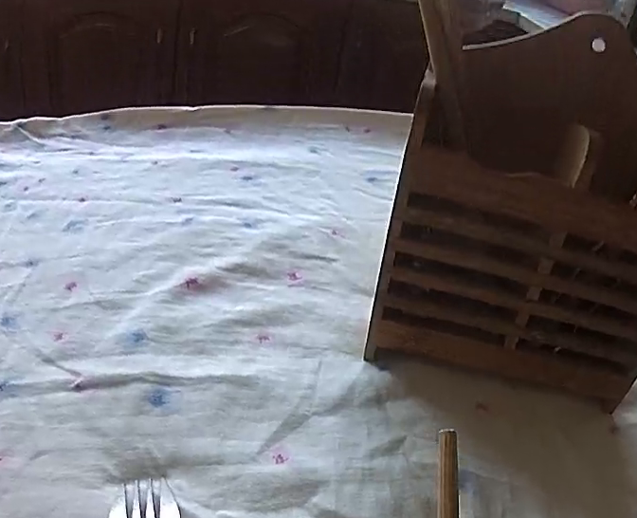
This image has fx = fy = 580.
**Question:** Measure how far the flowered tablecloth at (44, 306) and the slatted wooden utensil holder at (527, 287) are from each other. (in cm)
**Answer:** 24.9 centimeters

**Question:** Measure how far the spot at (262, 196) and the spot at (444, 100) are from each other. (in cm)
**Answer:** 20.0 centimeters

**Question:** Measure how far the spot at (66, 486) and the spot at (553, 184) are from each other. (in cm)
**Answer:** 23.1 centimeters

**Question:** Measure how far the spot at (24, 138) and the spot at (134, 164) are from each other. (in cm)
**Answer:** 12.7 centimeters

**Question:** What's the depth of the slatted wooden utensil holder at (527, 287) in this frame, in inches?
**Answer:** 9.9 inches

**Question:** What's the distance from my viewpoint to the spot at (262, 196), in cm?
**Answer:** 41.2 centimeters

